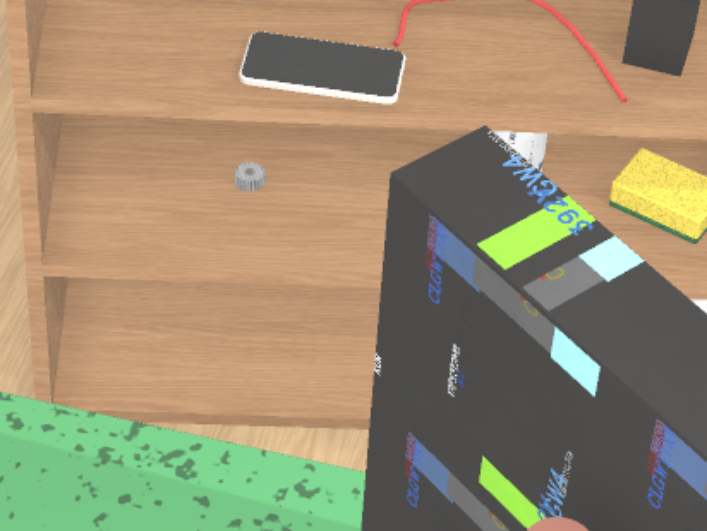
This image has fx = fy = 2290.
the point at column 354, row 449 observed depth = 229 centimetres
the box near column 561, row 423 observed depth = 96 centimetres
the point at column 632, row 506 observed depth = 94 centimetres
the point at column 543, row 299 observed depth = 93 centimetres
the point at column 615, row 179 observed depth = 222 centimetres
the point at column 359, row 339 observed depth = 238 centimetres
